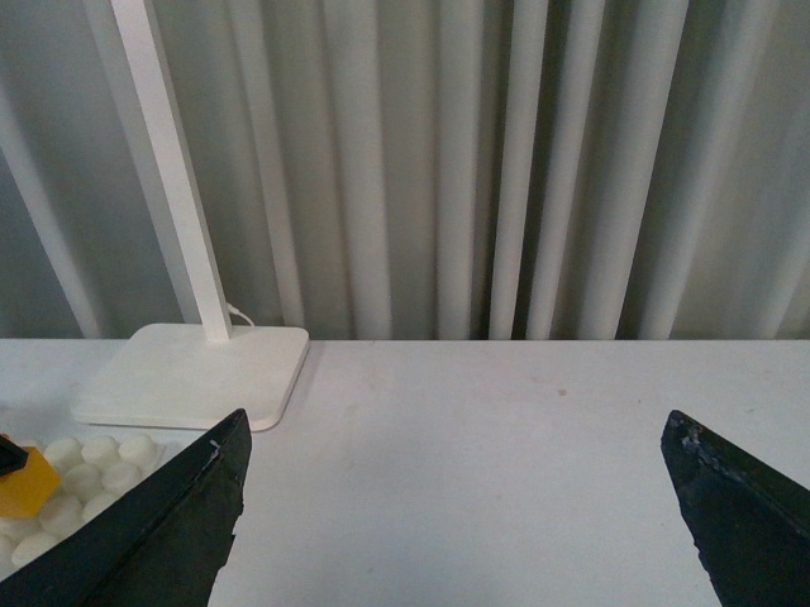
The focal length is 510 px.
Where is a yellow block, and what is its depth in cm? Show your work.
Position in the image: (27, 487)
Endpoints: (7, 474), (43, 502)
Apparent size = sqrt((43 - 7)^2 + (502 - 474)^2) = 46 px
Physical size: about 3.2 cm
Depth = focal length * physical size / apparent size = 510 * 3.2 / 46 = 35.5 cm
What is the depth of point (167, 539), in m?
0.071
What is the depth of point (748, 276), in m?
0.606
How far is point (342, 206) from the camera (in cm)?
58.1
